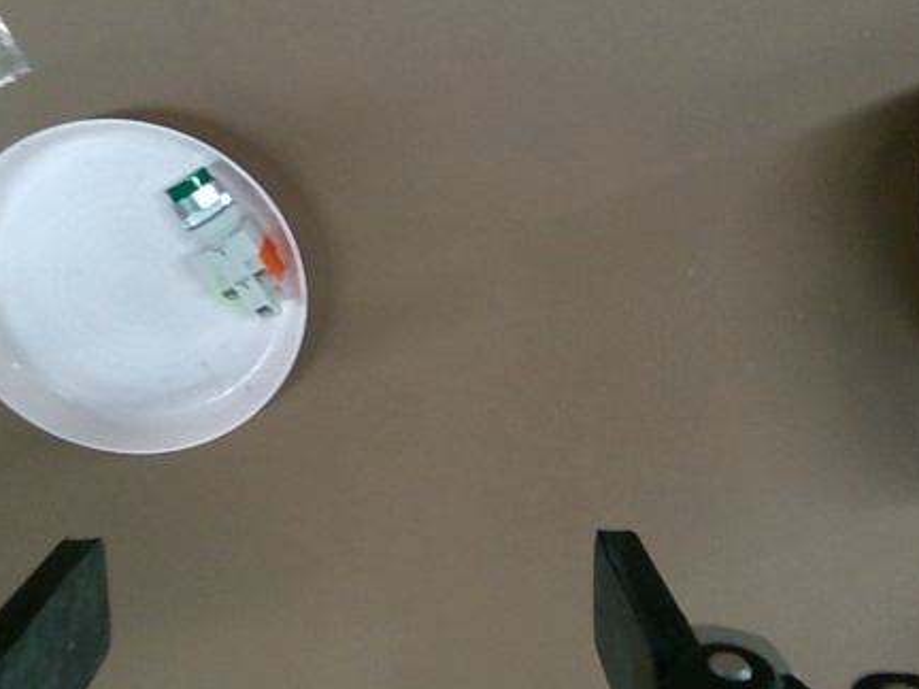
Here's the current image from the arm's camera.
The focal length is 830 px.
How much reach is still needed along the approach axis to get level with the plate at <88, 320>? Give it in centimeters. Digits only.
27.9
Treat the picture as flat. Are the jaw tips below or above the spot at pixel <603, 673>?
above
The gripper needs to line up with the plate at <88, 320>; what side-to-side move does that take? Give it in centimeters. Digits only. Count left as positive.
16.3
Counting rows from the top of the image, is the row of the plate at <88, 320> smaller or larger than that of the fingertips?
smaller
